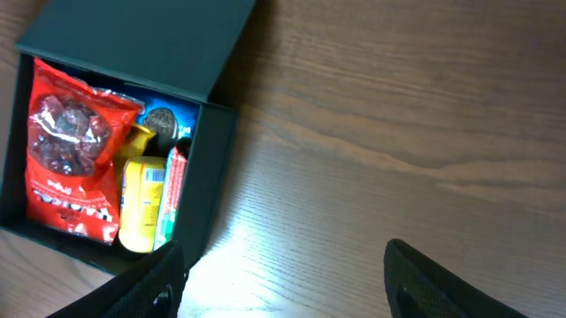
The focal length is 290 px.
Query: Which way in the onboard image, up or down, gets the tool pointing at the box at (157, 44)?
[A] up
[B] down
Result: [A]
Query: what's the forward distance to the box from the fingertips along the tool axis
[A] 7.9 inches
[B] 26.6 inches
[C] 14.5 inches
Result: [A]
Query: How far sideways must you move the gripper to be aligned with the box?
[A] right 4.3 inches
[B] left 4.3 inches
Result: [B]
